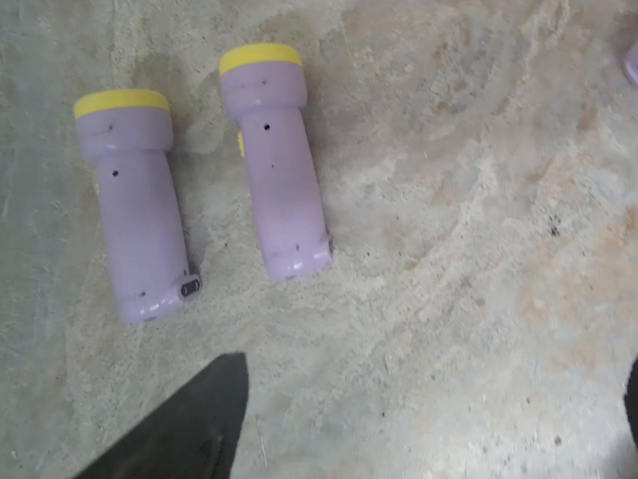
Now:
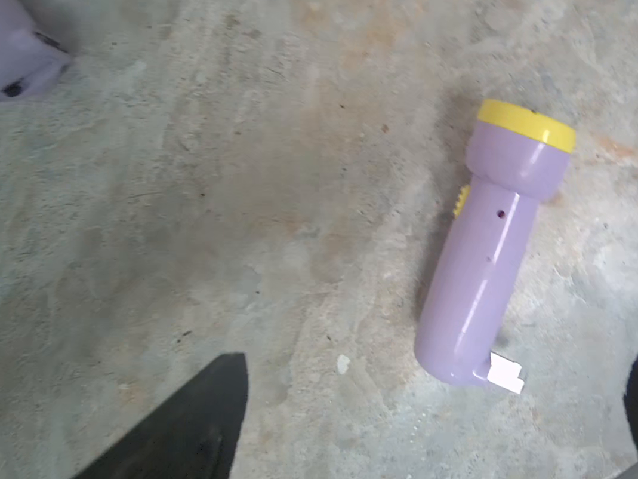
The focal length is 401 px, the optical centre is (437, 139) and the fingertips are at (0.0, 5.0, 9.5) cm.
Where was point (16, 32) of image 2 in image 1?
[319, 243]
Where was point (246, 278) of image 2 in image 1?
out of view
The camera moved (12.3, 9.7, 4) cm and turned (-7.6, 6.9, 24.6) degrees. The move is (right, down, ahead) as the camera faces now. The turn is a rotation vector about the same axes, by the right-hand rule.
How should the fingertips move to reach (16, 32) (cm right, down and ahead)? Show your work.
Match in image 1: (319, 243)
Lens distortion: small
Without the rotation = (319, 243) rotated by (7.6, -6.9, -24.6) degrees = (315, 242)
Shift in x = 315 − 16 = 299 px
Pixels from centre = 315 − 437 = -122 px
Depth = (focal length × move right − pixels from centre × move ahead) ÷ shift = (401 × 12.3 − (-122) × 4) ÷ 299 = (4932.3 − (-488)) ÷ 299 = 5420.3 ÷ 299 = 18.1 cm
Right of the camera ≈ -19.0 cm
Down from the camera ≈ -4.6 cm
Offset = (right, down, depth) − fingertips = (-19.0, -4.6, 18.1) − (0.0, 5.0, 9.5) = (-19.0, -9.6, 8.6) cm
Between the fingers? no
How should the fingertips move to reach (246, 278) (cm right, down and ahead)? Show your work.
Match in image 1: out of view, so can't triangulate
Estimated depth ≈ 20.7 cm
Right of the camera ≈ -9.8 cm
Down from the camera ≈ 6.7 cm
Offset = (right, down, depth) − fingertips = (-9.8, 6.7, 20.7) − (0.0, 5.0, 9.5) = (-9.8, 1.7, 11.2) cm
Between the fingers? no
